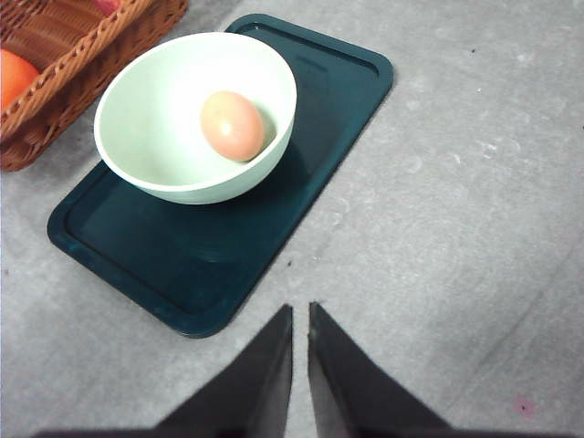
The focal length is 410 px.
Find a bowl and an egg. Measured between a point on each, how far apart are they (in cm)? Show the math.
Bowl: pixel (151, 140), depth ~ 29.8 cm
Egg: pixel (232, 125), depth ~ 28.1 cm
Gap across the image ~ 6.2 cm
Depth gap = 29.8 - 28.1 = 1.7 cm
Total distance = sqrt(gap across the image**2 + depth gap**2) = sqrt(6.2**2 + 1.7**2) = 6.4 cm
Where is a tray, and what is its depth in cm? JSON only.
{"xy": [189, 262], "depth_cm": 28.5}
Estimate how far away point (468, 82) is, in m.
0.336
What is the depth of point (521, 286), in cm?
25.8
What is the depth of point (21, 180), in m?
0.335
